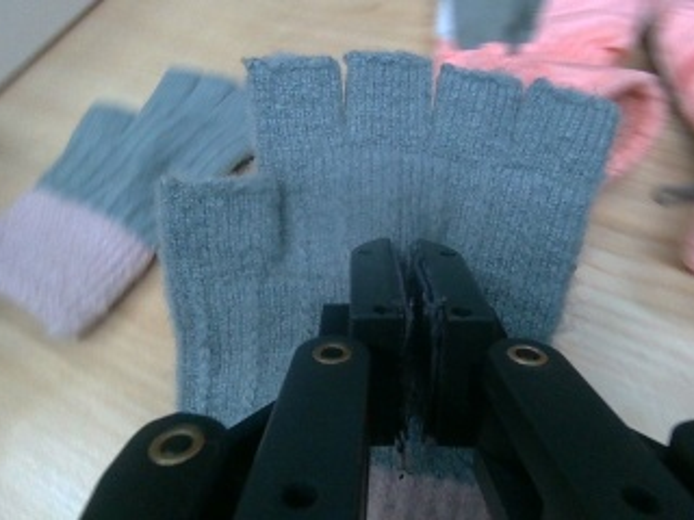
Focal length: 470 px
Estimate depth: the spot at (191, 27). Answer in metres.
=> 0.305 metres
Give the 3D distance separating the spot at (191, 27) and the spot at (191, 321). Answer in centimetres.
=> 25.7 centimetres
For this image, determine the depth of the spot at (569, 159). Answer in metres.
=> 0.103 metres
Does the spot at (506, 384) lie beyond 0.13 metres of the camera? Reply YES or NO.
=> NO
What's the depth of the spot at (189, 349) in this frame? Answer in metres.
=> 0.126 metres
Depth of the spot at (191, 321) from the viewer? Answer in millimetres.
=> 119 millimetres
